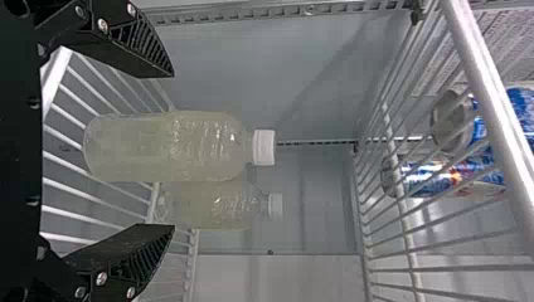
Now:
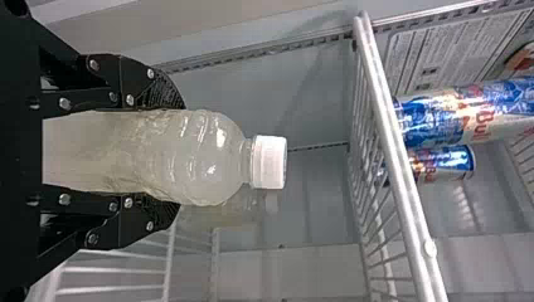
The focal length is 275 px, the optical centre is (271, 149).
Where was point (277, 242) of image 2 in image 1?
[266, 247]
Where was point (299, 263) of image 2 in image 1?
[291, 274]
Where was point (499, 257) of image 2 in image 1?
[510, 281]
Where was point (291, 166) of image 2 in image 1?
[288, 162]
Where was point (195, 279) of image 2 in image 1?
[166, 286]
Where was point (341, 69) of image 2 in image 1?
[382, 51]
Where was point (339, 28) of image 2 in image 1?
out of view
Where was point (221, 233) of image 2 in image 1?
[200, 232]
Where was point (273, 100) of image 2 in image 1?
[289, 80]
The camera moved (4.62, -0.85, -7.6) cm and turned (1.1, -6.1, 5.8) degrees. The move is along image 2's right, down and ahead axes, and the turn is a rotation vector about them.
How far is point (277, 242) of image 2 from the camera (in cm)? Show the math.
Same point in image 1: (266, 247)
Lens distortion: small
Corrected for the turn = (266, 247) rotated by (-1.1, 6.1, -5.8) degrees = (306, 252)
Shift in x = 306 − 277 = 29 px
Pixels from centre = 306 − 271 = 35 px
Depth = (focal length × move right − pixels from centre × move ahead) / shift = (275 × 4.62 − 35 × (-7.6)) / 29 = (1270.5 − (-266)) / 29 = 1536.5 / 29 = 53.0 cm
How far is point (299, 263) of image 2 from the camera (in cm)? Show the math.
Same point in image 1: (291, 274)
Lens distortion: small
Corrected for the turn = (291, 274) rotated by (-1.1, 6.1, -5.8) degrees = (334, 278)
Shift in x = 334 − 299 = 35 px
Pixels from centre = 334 − 271 = 63 px
Depth = (focal length × move right − pixels from centre × move ahead) / shift = (275 × 4.62 − 63 × (-7.6)) / 35 = (1270.5 − (-478.8)) / 35 = 1749.3 / 35 = 50.0 cm
